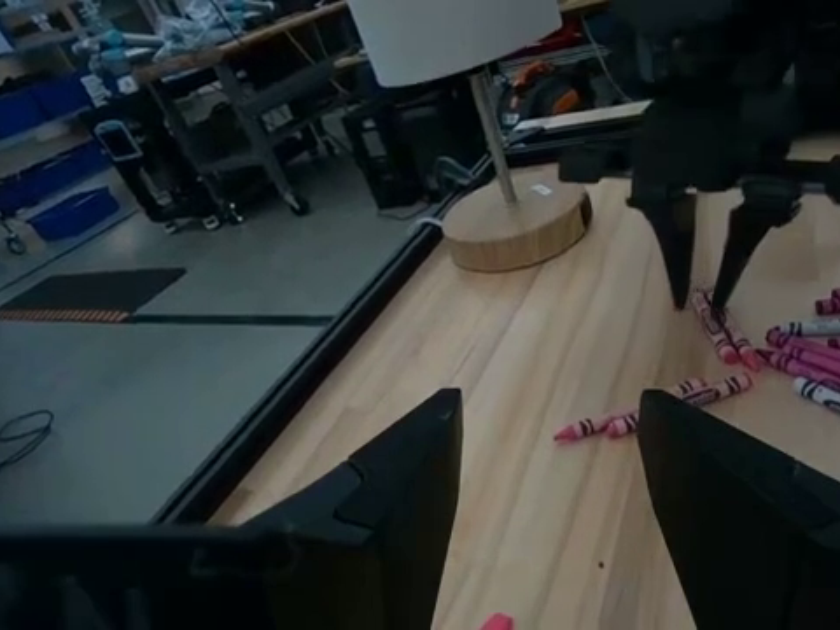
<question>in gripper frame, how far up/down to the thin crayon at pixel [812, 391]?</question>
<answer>down 3.1 in</answer>
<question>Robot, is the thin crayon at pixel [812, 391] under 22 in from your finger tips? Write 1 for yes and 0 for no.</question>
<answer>1</answer>
